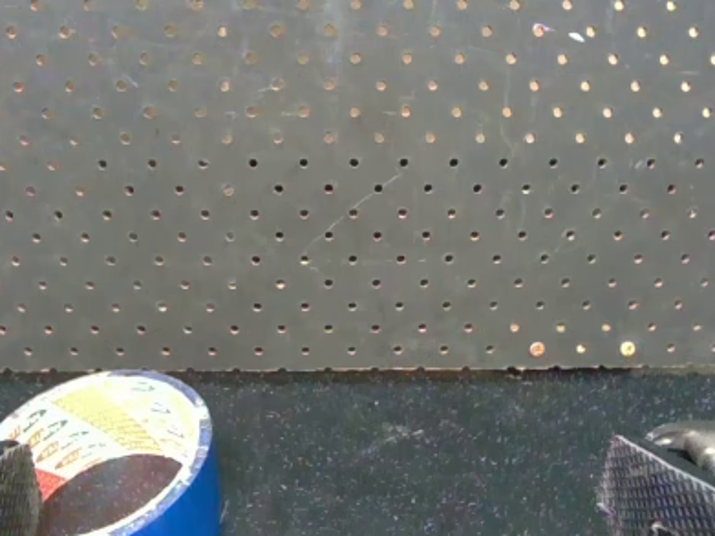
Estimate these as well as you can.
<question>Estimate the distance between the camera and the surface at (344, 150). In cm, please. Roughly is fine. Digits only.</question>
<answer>30</answer>
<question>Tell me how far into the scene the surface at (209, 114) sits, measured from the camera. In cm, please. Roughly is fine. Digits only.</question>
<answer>29</answer>
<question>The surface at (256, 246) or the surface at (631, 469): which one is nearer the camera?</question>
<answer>surface at (631, 469)</answer>
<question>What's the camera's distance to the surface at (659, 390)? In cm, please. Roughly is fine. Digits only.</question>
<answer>33</answer>
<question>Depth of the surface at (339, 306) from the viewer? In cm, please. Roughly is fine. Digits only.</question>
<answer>33</answer>
